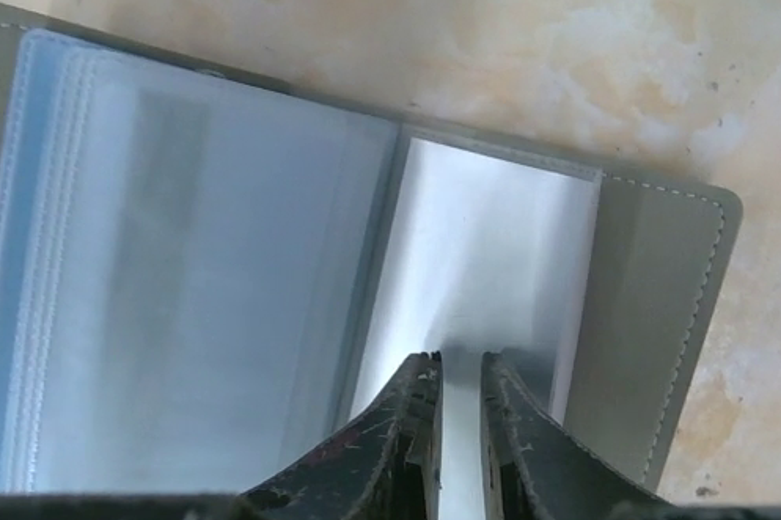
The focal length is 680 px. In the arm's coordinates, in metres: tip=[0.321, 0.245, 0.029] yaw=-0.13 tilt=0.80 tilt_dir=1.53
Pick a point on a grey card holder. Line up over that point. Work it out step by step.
Grey card holder: at (222, 234)
Spot straight below the gripper: (458, 362)
Offset right in the picture: about -0.046 m
Offset up in the picture: about 0.028 m
Picture right, in the arm's axes = (cos(yaw), sin(yaw)) = (cos(-0.13), sin(-0.13)) = (0.992, -0.130)
Picture up, in the arm's axes = (-sin(yaw), cos(yaw)) = (0.130, 0.992)
Move = offset right * picture right + offset up * picture up = -0.046 * (0.992, -0.130) + 0.028 * (0.130, 0.992) = (-0.042, 0.034) m
Goal = tip + move = (0.321, 0.245) + (-0.042, 0.034) = (0.279, 0.279) m
Length of the move = sqrt((-0.042)^2 + 0.034^2) = 0.054 m
Lined up before moving (within 0.02 m)? 0.054 >= 0.02, so no
